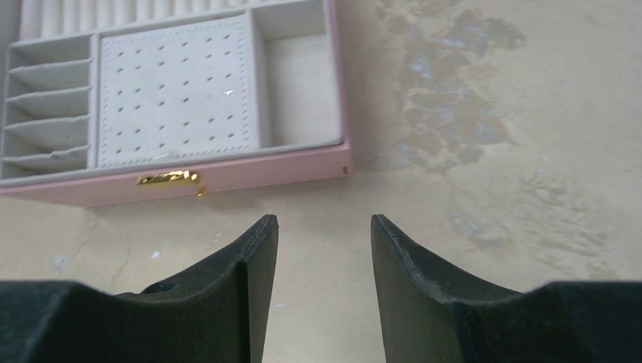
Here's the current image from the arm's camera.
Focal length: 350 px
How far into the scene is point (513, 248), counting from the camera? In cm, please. 25.6 cm
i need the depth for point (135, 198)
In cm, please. 27.1 cm
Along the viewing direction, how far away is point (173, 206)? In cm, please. 28.4 cm
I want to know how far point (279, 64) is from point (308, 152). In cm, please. 8.3 cm
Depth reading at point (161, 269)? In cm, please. 27.8 cm
